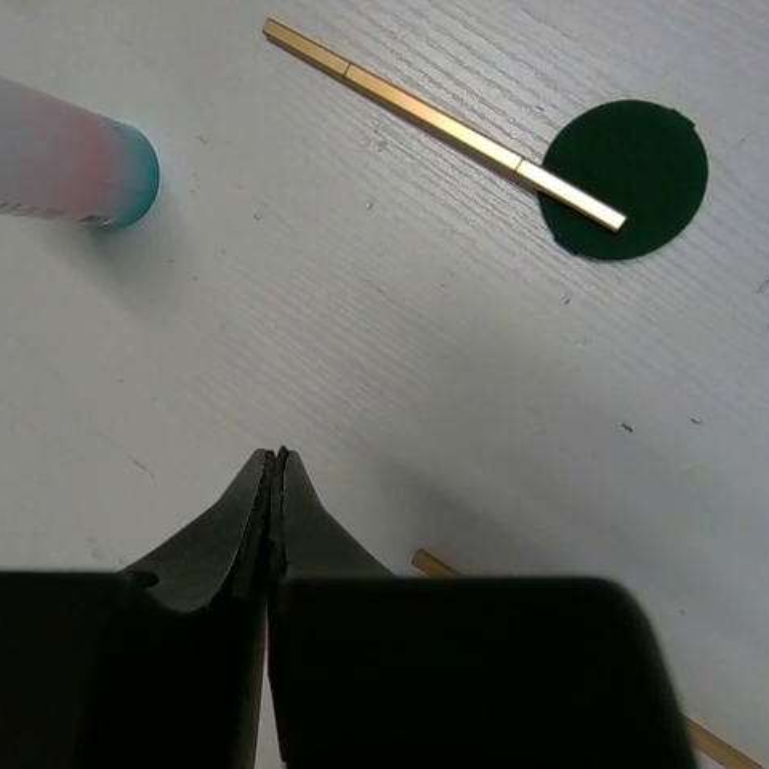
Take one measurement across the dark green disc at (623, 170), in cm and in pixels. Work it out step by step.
Real size ≈ 5.3 cm
Endpoints: (623, 101), (623, 258)
Size in the image = 258 − 101 = 157 px
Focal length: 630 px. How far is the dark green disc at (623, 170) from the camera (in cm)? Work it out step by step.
Depth = focal length × real size / size in the image = 630 × 5.3 / 157 = 21.3 cm
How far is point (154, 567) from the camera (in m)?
0.080
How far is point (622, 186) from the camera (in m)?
0.213
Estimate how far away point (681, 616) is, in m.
0.236
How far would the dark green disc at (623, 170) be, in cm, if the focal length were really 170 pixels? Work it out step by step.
Depth = focal length × real size / size in the image = 170 × 5.3 / 157 = 5.7 cm
